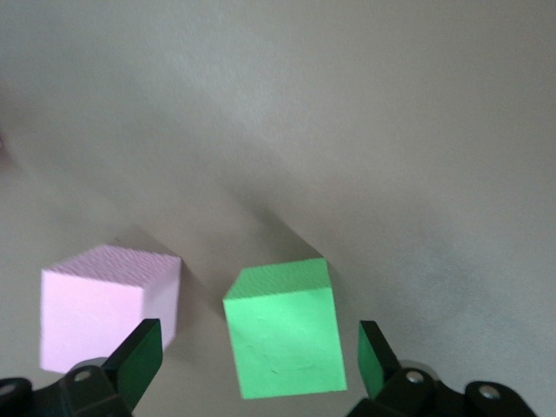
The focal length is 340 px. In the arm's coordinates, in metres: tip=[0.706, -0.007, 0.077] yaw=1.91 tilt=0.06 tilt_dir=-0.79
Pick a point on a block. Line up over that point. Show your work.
Block: at (279, 306)
Going straight down, the gripper lands at: (262, 327)
Gap right in the picture ~ 0.009 m
Gap up in the picture ~ 0.014 m
Picture right, in the arm's axes = (cos(yaw), sin(yaw)) = (cos(1.91), sin(1.91)) = (-0.333, 0.943)
Picture up, in the arm's axes = (-sin(yaw), cos(yaw)) = (-0.943, -0.333)
Move = gap right * picture right + gap up * picture up = 0.009 * (-0.333, 0.943) + 0.014 * (-0.943, -0.333) = (-0.016, 0.004) m
Goal = tip + move = (0.706, -0.007) + (-0.016, 0.004) = (0.690, -0.003) m
Distance to move = sqrt((-0.016)**2 + 0.004**2) = 0.016 m
Lined up before the move (within 0.02 m)? 0.016 < 0.02, so yes
